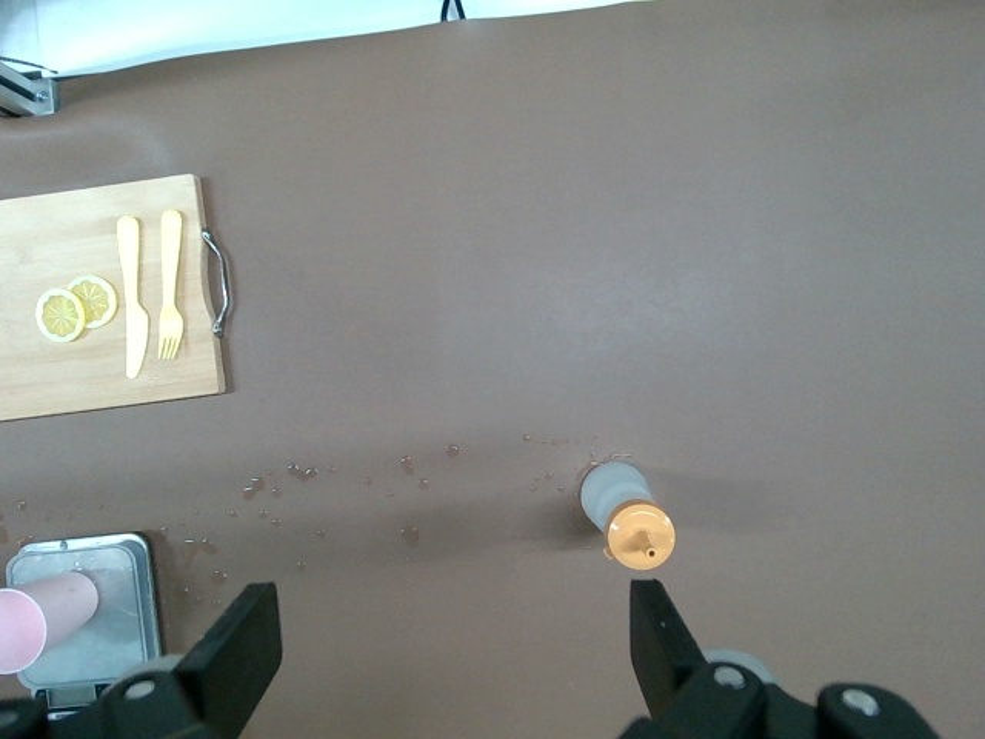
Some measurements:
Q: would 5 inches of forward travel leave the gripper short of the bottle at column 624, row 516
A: Yes
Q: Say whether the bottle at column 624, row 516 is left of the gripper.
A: No
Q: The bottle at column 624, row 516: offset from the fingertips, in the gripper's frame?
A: 4.5 inches right, 3.5 inches down, 11.5 inches forward
